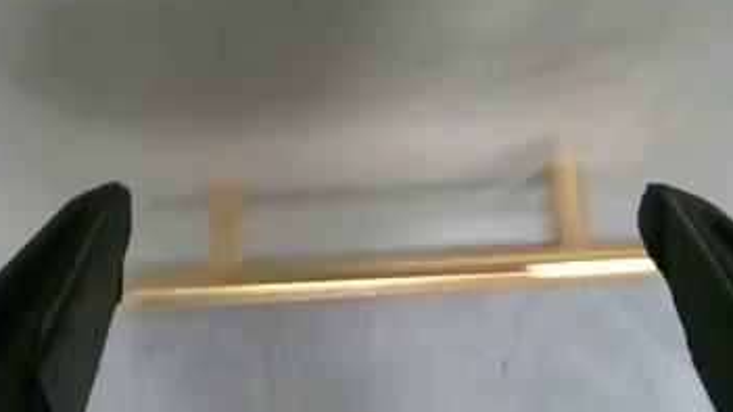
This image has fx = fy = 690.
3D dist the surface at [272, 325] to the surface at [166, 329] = 9.7 centimeters
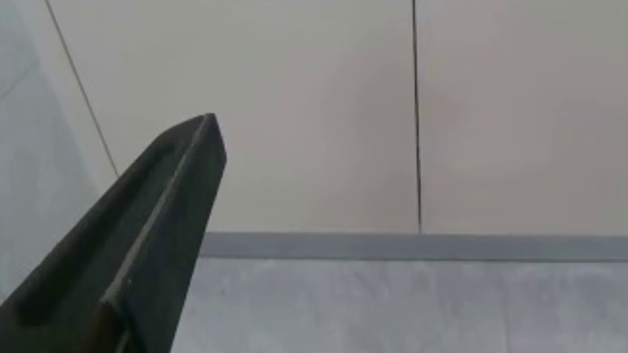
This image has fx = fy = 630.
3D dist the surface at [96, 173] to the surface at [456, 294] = 51.6 centimeters
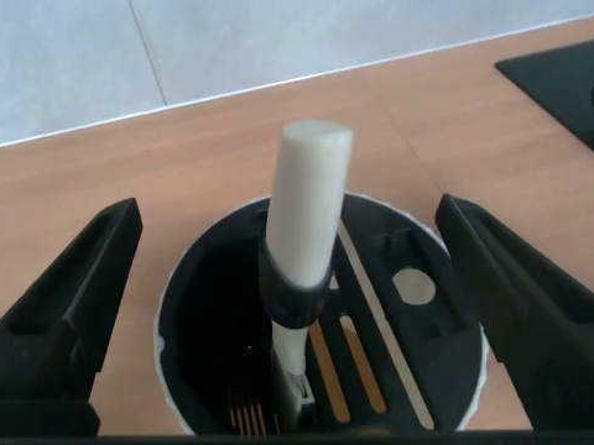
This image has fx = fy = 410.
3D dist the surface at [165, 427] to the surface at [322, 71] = 54.9 centimeters
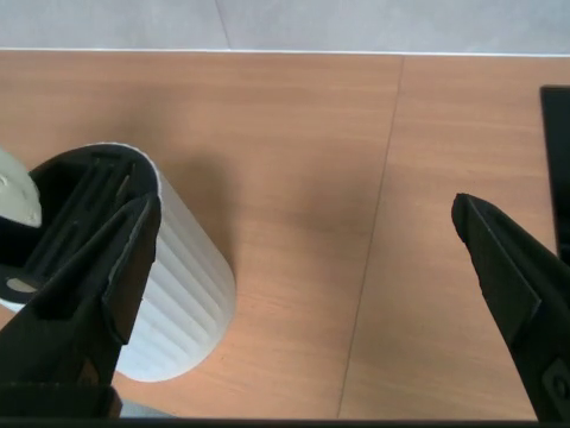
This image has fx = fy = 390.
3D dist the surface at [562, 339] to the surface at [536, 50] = 63.3 centimeters
